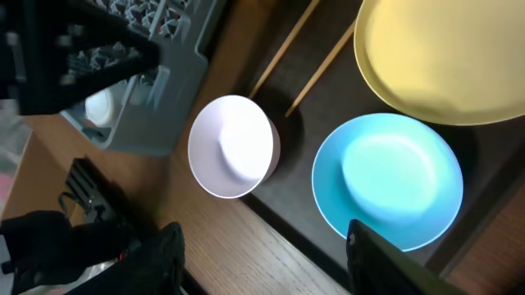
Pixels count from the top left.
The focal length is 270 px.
The left-right offset of the yellow plate at (440, 47) with respect to the end effector is 7 inches to the right.
The side-to-side move that centers the gripper on the blue bowl at (387, 179) is 5 inches to the right.
The small bowl at (234, 142) is positioned to the gripper's left.
